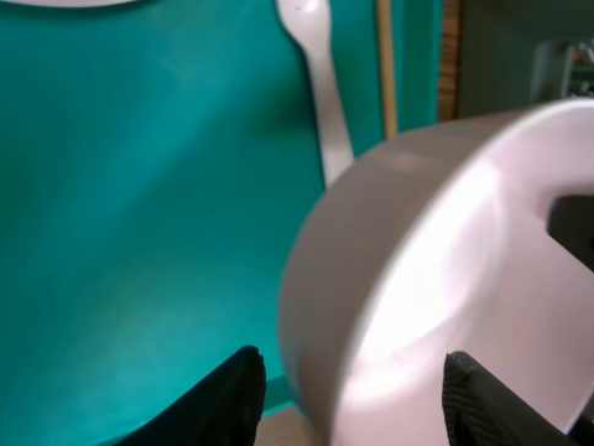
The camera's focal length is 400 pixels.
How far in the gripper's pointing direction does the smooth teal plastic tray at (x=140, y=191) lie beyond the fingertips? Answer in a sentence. The remaining forward travel before the fingers are even with the smooth teal plastic tray is 10.3 centimeters.
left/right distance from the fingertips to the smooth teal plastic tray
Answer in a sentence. The side offset from the fingertips to the smooth teal plastic tray works out to 9.9 centimeters left.
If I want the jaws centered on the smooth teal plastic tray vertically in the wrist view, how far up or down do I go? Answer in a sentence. From the hand camera's perspective, the smooth teal plastic tray is offset from the gripper centerline by 0.4 centimeters up.
